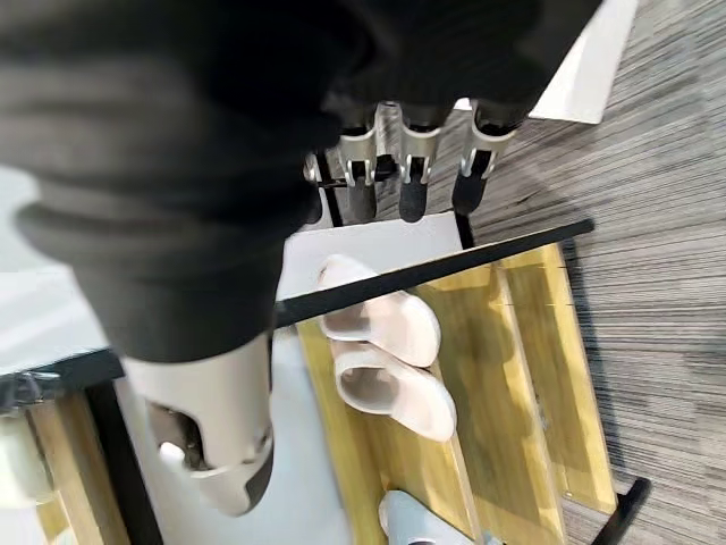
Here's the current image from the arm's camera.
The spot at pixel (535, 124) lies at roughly 70.8 cm from the camera.
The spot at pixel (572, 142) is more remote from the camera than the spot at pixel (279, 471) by 9.0 cm.
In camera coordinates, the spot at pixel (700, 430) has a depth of 60.0 cm.
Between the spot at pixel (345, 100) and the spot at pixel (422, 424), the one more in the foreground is the spot at pixel (345, 100).
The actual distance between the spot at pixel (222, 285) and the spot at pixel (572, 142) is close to 79.8 cm.
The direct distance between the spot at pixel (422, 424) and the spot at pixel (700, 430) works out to 53.6 cm.
